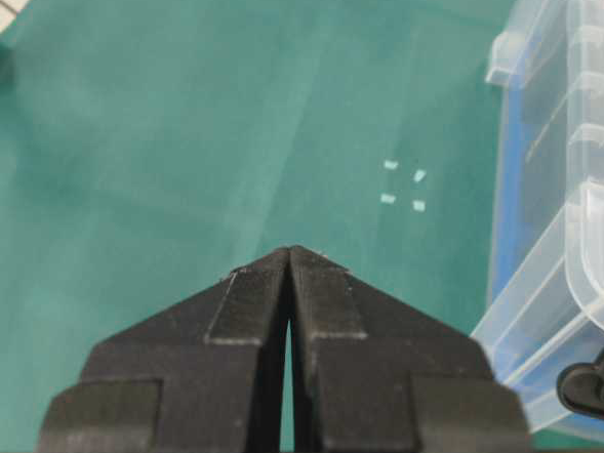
Question: farther from camera: point (93,271) or point (394,88)? Answer in JSON.
Answer: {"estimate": "point (394,88)"}

Question: For this image, is point (410,206) less than 0.2 m away from the camera? Answer in JSON.
Answer: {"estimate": false}

Question: What distance is point (114,2) from the camera at (m)? Answer in JSON.
Answer: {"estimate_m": 0.500}

Question: Which one is more in the foreground, point (192,168) or point (601,88)? Answer in JSON.
Answer: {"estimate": "point (601,88)"}

